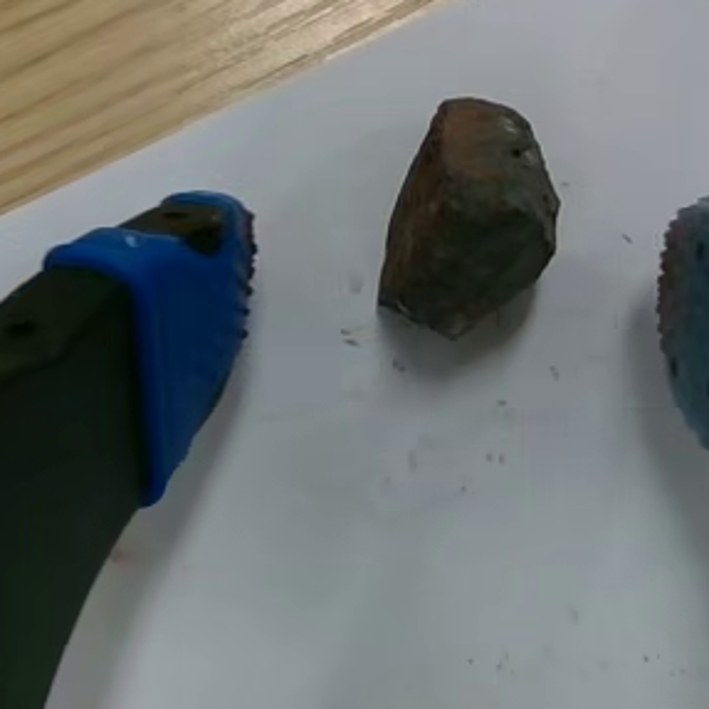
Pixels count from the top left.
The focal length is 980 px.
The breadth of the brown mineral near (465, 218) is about 2cm.
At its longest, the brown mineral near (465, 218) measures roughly 3cm.
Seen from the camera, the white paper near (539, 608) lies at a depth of 12cm.
